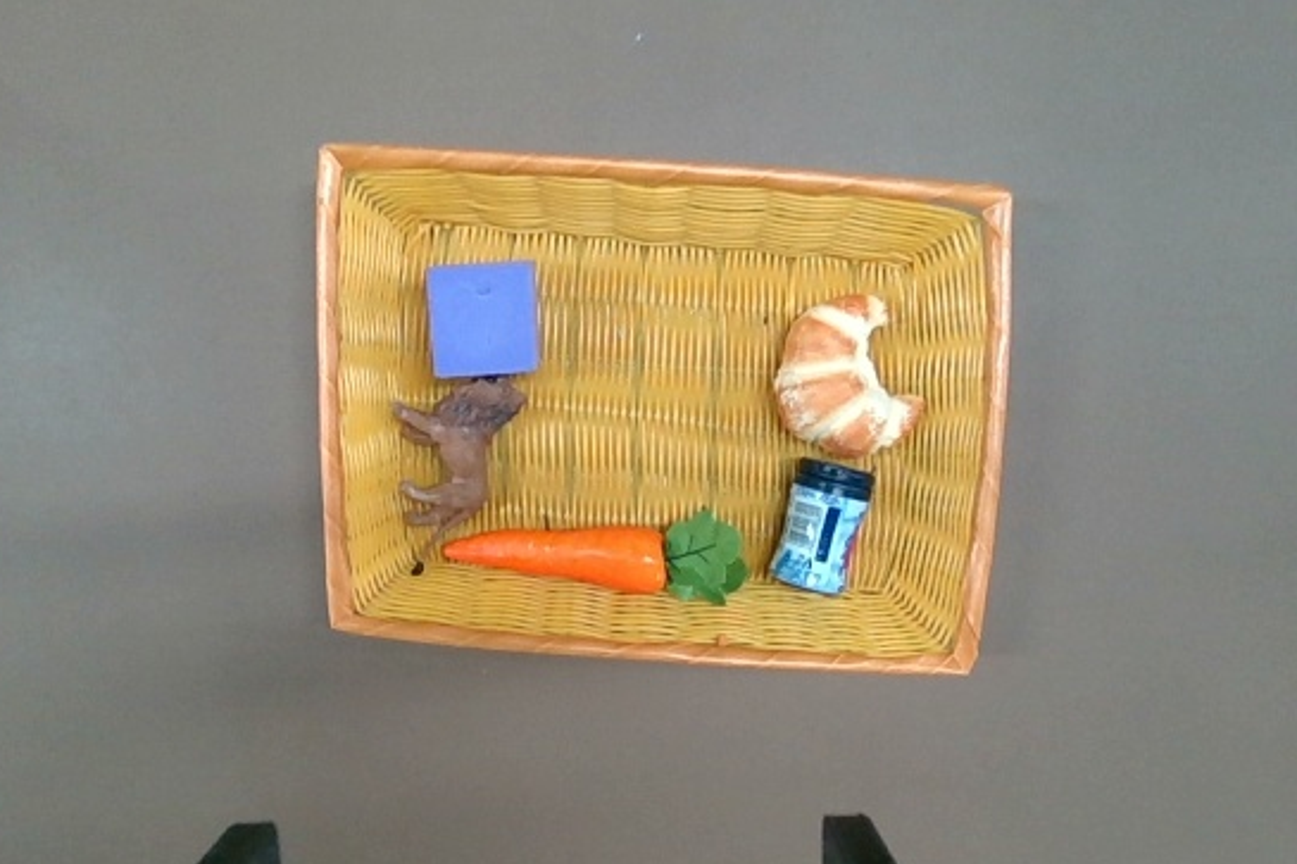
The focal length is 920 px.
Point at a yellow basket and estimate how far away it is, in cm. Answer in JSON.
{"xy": [677, 267], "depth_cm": 57.0}
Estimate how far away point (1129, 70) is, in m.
0.552
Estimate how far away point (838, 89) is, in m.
0.556
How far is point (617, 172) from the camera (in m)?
0.502
